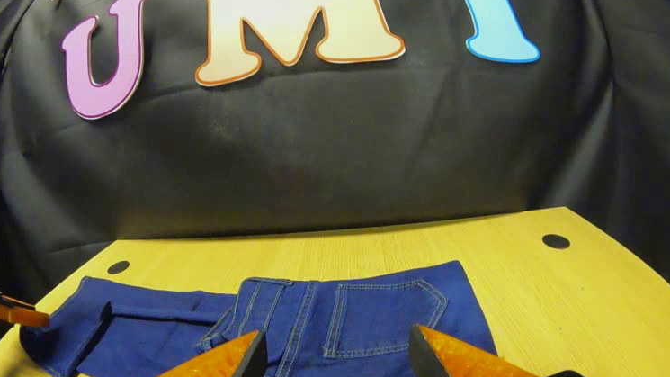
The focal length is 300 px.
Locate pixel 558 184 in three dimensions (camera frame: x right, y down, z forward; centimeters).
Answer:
(51.0, -2.5, 51.0)

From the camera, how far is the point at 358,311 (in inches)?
11.88

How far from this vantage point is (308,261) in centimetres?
46.2

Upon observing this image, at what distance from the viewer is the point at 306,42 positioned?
0.428 meters

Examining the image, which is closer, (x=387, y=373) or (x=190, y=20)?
(x=387, y=373)

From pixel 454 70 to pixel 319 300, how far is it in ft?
1.537

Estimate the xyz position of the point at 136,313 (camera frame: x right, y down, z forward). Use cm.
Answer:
(-29.8, 20.3, 31.2)

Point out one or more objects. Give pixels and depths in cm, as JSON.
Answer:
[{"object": "jeans", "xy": [342, 330], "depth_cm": 27.6}]

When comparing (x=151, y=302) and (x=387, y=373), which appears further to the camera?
(x=151, y=302)

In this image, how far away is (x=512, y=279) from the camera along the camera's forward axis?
0.337m

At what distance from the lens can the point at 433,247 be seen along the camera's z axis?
459 millimetres

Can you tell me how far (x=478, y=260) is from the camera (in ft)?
1.316

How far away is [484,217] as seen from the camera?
21.25 inches

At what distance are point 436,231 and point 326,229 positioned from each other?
0.213 meters

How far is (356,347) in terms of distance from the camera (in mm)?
250

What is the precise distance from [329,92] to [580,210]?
2.226ft

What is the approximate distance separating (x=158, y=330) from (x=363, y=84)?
0.530 meters

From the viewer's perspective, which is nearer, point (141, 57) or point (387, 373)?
point (387, 373)
